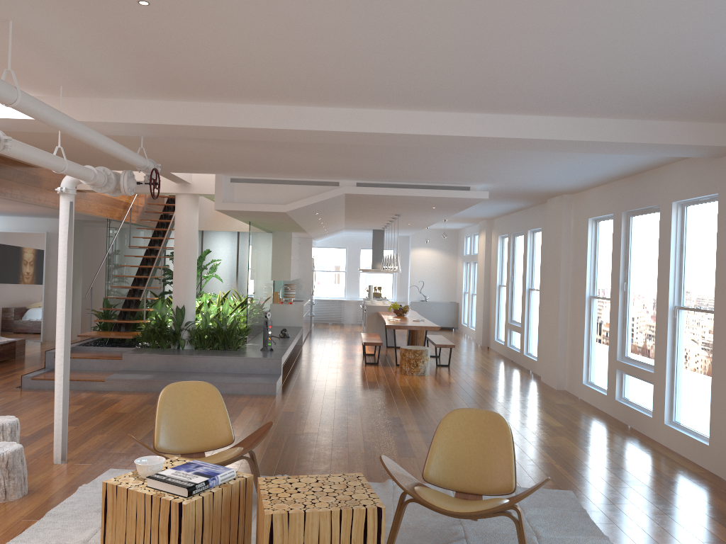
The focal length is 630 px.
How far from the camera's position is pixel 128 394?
7489 millimetres

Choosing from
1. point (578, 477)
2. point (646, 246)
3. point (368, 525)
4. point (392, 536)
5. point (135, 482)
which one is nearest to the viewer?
point (368, 525)

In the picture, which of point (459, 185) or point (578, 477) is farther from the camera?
point (459, 185)

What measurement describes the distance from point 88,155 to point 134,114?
7.78 feet

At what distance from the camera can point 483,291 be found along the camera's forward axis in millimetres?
13469

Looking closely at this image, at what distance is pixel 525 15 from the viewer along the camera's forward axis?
9.47 ft

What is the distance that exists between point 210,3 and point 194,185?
6243 mm

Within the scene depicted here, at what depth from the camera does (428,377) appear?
9389mm

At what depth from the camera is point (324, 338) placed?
45.9 feet

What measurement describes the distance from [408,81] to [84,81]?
2160mm

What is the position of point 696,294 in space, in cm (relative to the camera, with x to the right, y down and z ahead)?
(305, 20, 576)

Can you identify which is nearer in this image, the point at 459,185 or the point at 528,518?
the point at 528,518

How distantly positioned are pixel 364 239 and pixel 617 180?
36.0 ft

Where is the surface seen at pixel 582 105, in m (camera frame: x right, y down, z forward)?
(1.53, -1.17, 4.39)

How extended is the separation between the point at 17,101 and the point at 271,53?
133 centimetres

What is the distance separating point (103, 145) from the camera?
4.32m

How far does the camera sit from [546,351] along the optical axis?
915 cm

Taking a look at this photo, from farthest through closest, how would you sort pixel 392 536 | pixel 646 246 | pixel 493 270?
pixel 493 270 → pixel 646 246 → pixel 392 536

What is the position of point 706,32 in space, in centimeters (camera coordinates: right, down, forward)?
(165, -115, 303)

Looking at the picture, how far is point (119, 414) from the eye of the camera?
655cm

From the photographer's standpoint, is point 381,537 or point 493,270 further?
point 493,270

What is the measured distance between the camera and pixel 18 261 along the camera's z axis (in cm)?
1190

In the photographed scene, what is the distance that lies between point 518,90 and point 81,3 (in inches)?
102
